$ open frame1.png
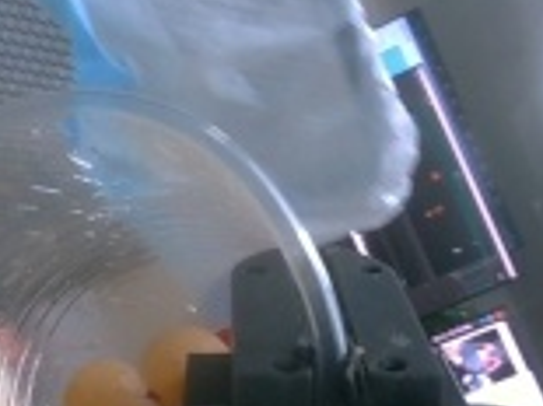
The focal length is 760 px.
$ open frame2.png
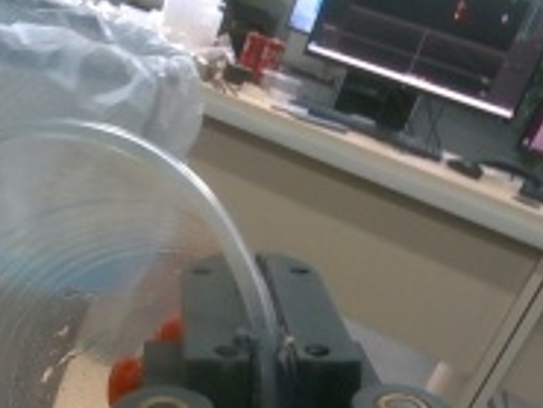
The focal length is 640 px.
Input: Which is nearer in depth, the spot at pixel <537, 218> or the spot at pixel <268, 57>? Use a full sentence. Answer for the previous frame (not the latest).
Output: From the camera's viewpoint, the closer of the spot at pixel <537, 218> and the spot at pixel <268, 57> is the spot at pixel <268, 57>.
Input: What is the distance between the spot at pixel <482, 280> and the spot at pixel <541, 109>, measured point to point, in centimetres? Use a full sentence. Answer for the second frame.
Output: As the crow flies, the spot at pixel <482, 280> to the spot at pixel <541, 109> is 54.8 cm.
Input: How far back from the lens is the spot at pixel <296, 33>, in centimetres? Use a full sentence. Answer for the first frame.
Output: The distance between the lens and the spot at pixel <296, 33> is 18.9 cm.
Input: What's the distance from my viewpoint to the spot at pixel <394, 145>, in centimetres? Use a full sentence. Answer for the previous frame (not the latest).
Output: The estimated depth of the spot at pixel <394, 145> from the camera is 21.8 cm.
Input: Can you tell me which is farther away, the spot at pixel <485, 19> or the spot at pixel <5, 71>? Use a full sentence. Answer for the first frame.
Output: Of the spot at pixel <485, 19> and the spot at pixel <5, 71>, the one with the larger depth is the spot at pixel <485, 19>.
